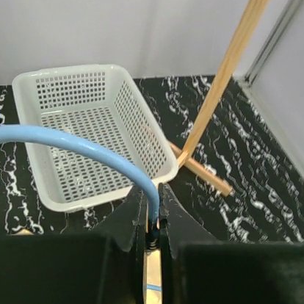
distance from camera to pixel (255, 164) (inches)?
30 in.
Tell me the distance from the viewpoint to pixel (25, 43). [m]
0.67 m.
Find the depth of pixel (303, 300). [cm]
3 cm.
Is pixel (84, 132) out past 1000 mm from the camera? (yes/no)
No.
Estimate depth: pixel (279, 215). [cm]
68 cm.
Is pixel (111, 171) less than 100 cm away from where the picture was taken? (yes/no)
Yes.
